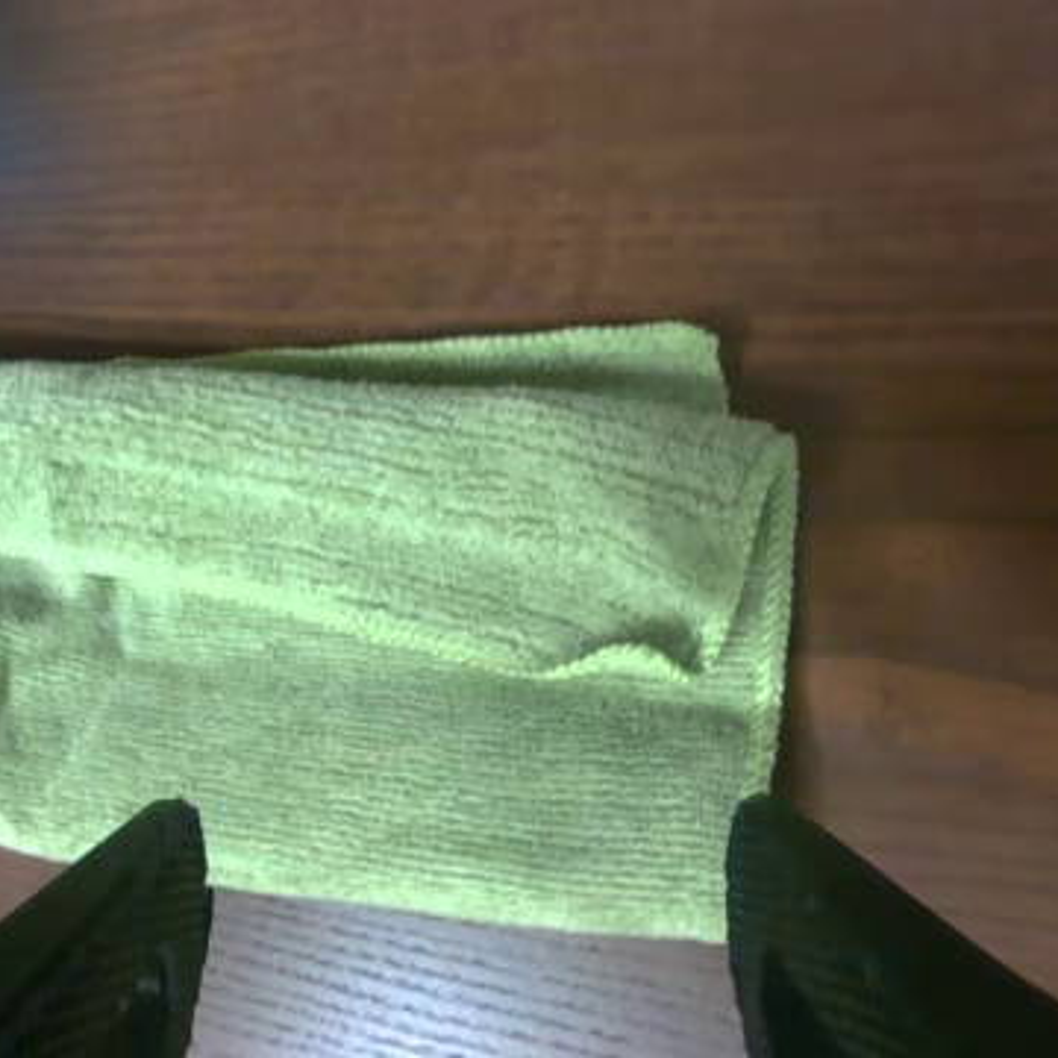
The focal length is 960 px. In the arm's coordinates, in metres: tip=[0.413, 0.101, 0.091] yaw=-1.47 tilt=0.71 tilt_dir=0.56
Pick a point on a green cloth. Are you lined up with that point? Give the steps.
Green cloth: at (354, 592)
Spot straight below the gripper: (620, 802)
Error right in the image ≈ -0.053 m
Error up in the image ≈ 0.041 m
Image right, in the arm's axes = (cos(yaw), sin(yaw)) = (cos(-1.47), sin(-1.47)) = (0.101, -0.995)
Image up, in the arm's axes = (-sin(yaw), cos(yaw)) = (0.995, 0.101)
Move = error right · image right + error up · image up = -0.053 · (0.101, -0.995) + 0.041 · (0.995, 0.101) = (0.035, 0.057) m
New position = tip + move = (0.413, 0.101) + (0.035, 0.057) = (0.448, 0.158) m
Distance to move = √(0.035² + 0.057²) = 0.067 m
Lined up (within 0.02 m)? 0.067 ≥ 0.02, so no
